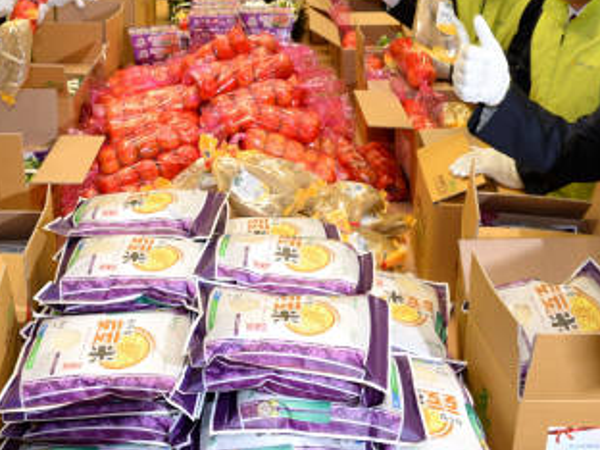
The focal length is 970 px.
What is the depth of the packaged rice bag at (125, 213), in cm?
212.5
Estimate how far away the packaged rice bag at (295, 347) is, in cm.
161.3
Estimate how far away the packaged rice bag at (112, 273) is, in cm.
185.2
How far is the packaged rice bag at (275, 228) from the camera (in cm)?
218.4
